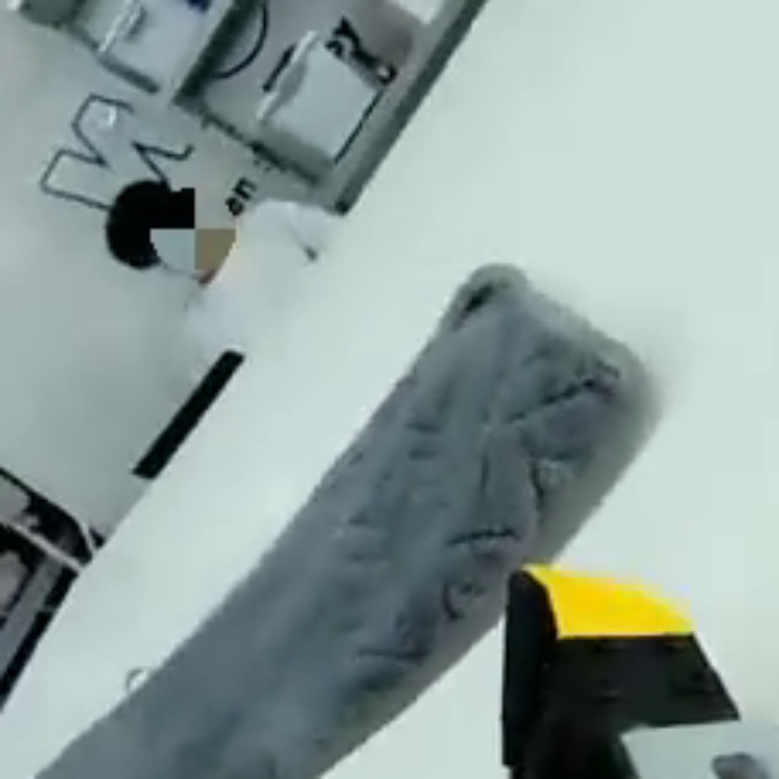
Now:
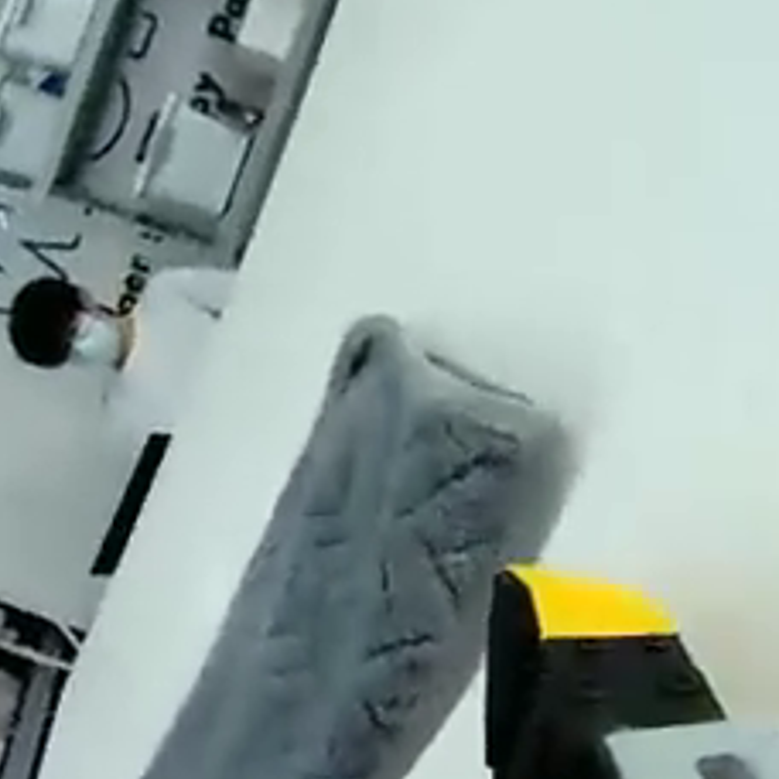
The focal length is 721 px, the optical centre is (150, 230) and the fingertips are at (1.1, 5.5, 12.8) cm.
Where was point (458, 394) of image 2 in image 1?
[574, 329]
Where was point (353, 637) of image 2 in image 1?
[437, 529]
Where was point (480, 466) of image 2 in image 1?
[587, 389]
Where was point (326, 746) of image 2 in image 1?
[393, 622]
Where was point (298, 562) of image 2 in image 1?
[389, 467]
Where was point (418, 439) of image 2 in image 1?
[538, 357]
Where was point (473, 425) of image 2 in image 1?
[587, 354]
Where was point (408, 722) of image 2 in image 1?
[471, 610]
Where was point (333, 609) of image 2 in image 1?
[415, 511]
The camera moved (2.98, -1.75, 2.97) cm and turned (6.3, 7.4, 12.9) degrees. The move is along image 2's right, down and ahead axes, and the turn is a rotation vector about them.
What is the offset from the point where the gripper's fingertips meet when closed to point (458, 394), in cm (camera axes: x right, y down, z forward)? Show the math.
Same point in image 1: (574, 329)
Lens distortion: too large to triangulate
Depth ≈ 16.2 cm
Right of the camera ≈ 7.5 cm
Down from the camera ≈ 4.0 cm
Offset = (right, down, depth) - fingertips = (7.5, 4.0, 16.2) - (1.1, 5.5, 12.8) = (6.4, -1.5, 3.4) cm
Between the fingers? no
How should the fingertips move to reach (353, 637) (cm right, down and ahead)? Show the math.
Same point in image 1: (437, 529)
Lens distortion: too large to triangulate
Depth ≈ 17.3 cm
Right of the camera ≈ 5.7 cm
Down from the camera ≈ 11.4 cm
Offset = (right, down, depth) - fingertips = (5.7, 11.4, 17.3) - (1.1, 5.5, 12.8) = (4.6, 5.9, 4.5) cm
Between the fingers? no
